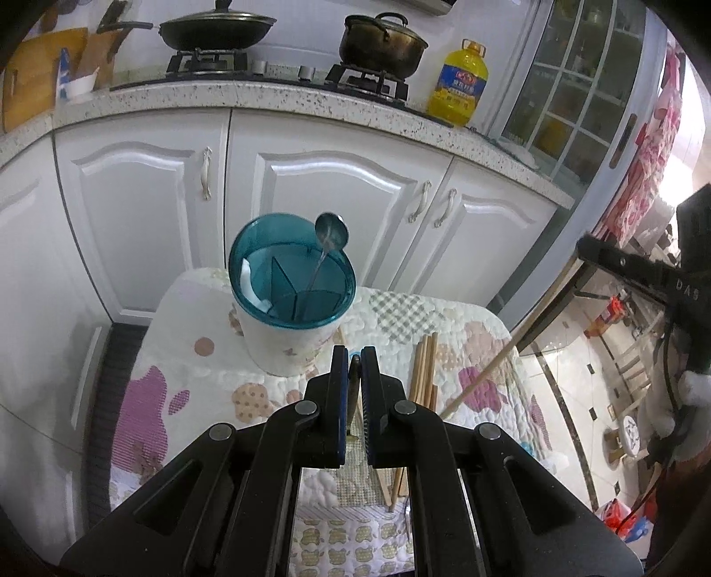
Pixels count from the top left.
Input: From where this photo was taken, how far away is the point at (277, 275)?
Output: 28.6 centimeters or so.
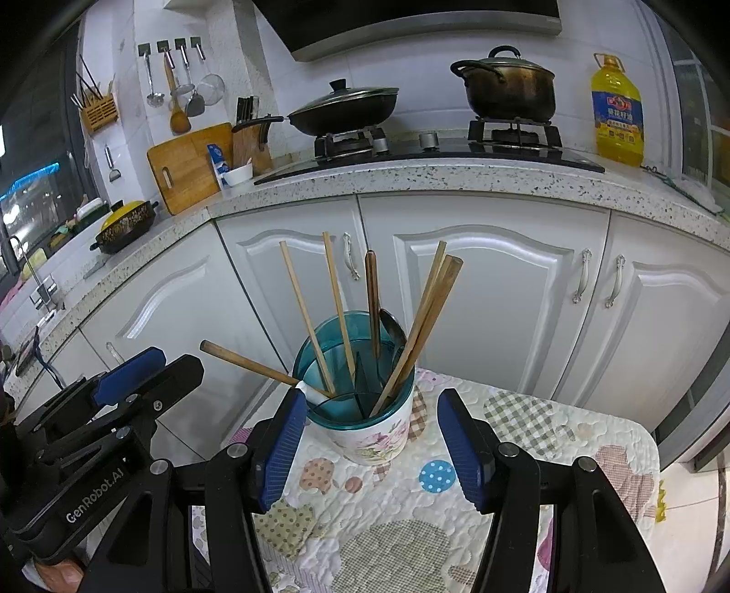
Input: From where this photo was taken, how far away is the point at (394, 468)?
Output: 29.7 centimeters or so.
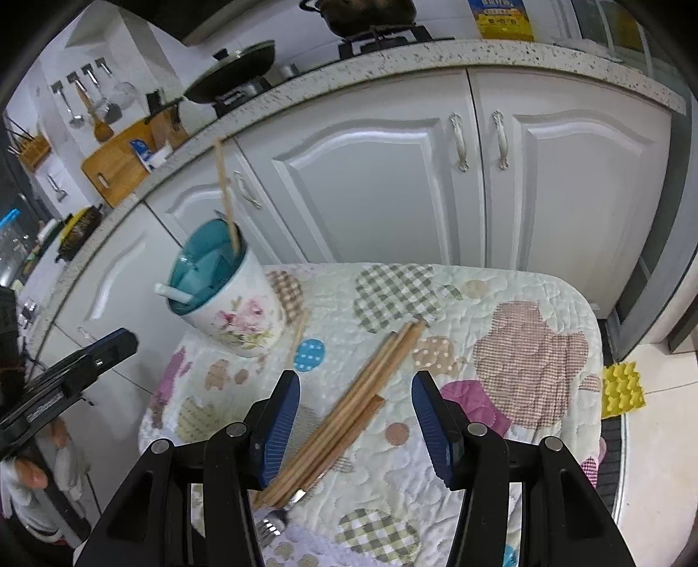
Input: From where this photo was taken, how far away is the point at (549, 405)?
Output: 17.5 centimeters or so.
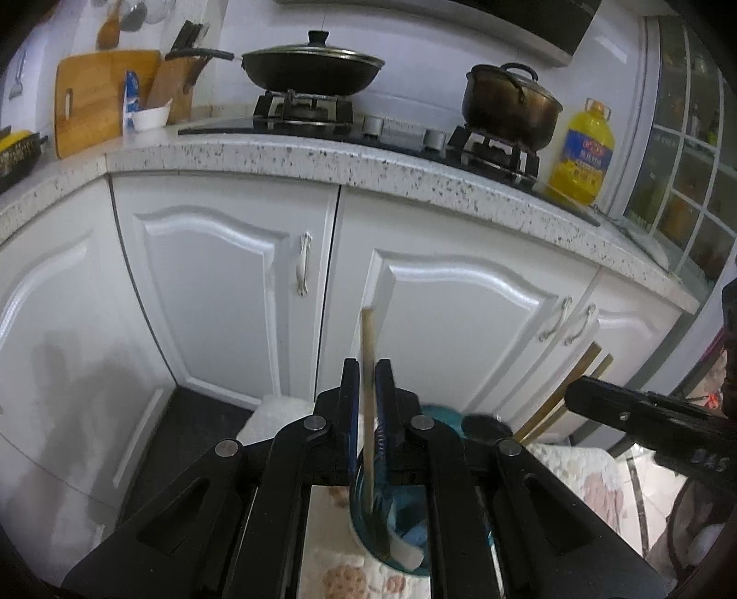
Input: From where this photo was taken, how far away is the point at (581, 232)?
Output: 30.7 centimeters or so.
